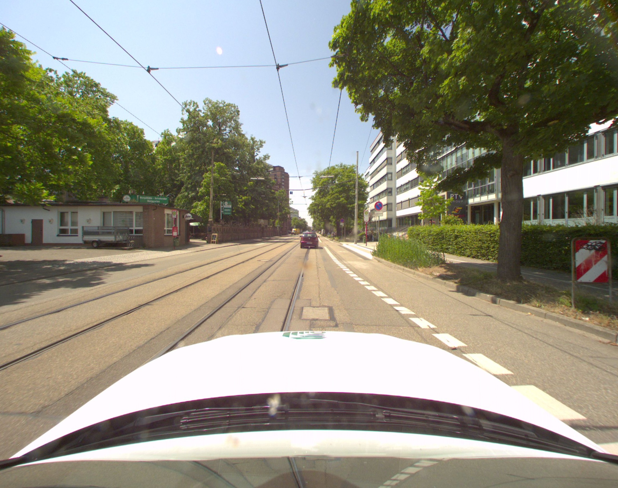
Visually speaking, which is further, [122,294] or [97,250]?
[97,250]

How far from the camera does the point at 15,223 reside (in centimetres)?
2012

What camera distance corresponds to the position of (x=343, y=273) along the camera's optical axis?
957cm

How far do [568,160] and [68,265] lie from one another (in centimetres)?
3369

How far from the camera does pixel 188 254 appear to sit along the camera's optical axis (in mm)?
17720

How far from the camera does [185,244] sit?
26.4 metres

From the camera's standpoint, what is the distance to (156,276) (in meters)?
8.94

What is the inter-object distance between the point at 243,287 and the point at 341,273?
399 cm

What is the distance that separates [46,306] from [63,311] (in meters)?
0.72

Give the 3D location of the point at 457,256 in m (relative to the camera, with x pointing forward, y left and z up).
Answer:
(15.68, -8.55, -0.67)

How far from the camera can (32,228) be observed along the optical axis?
20038 mm

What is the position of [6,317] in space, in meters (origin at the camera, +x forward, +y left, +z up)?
(4.58, 5.33, -1.27)

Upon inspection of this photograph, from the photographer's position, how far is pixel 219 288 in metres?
6.99

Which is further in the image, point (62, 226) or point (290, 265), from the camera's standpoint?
point (62, 226)

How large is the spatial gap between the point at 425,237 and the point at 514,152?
589 inches

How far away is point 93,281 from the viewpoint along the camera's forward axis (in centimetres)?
783

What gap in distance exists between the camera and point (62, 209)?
65.9ft

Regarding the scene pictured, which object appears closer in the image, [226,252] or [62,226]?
[226,252]

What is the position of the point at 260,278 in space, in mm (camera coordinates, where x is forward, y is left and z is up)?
(8525, 1564, -1074)

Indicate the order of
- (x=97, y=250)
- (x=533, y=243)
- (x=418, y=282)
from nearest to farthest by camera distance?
1. (x=418, y=282)
2. (x=533, y=243)
3. (x=97, y=250)

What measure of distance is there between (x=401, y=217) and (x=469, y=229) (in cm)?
4004

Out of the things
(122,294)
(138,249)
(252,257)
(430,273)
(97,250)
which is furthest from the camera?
(138,249)

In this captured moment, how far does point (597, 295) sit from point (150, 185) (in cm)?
5654
